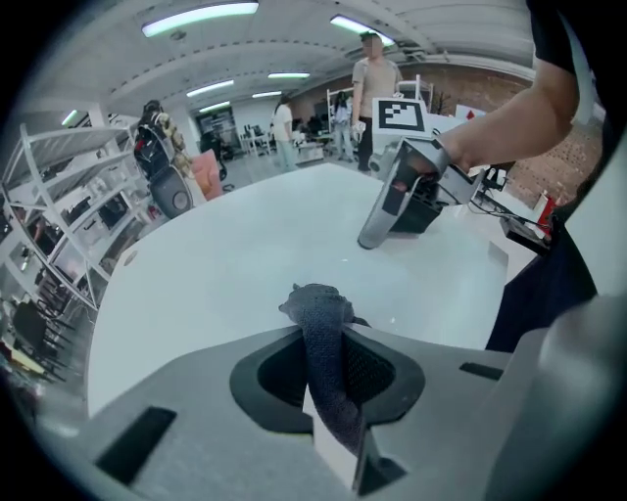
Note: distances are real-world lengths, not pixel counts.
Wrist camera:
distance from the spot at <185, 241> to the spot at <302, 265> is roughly 29cm
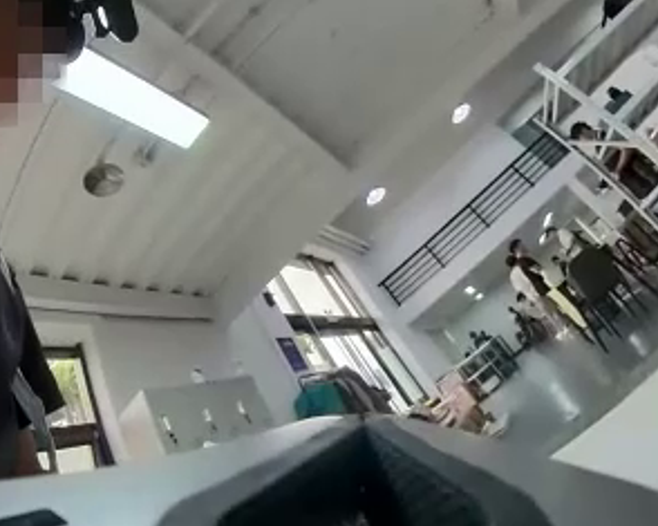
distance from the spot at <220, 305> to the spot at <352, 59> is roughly 266cm
